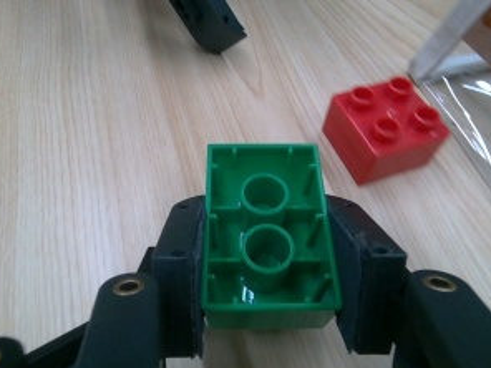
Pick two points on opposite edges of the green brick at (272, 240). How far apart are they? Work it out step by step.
Physical size ≈ 4.5 cm
Edges: (272, 145), (272, 327)
Size in the image = 327 - 145 = 182 px
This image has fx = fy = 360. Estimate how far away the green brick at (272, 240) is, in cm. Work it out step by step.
Depth = focal length · physical size / size in the image = 360 · 4.5 / 182 = 8.9 cm
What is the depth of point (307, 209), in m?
0.09
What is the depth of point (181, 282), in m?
0.07
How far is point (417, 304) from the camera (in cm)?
6.1
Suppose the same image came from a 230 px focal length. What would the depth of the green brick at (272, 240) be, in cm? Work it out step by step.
Depth = focal length · physical size / size in the image = 230 · 4.5 / 182 = 5.7 cm
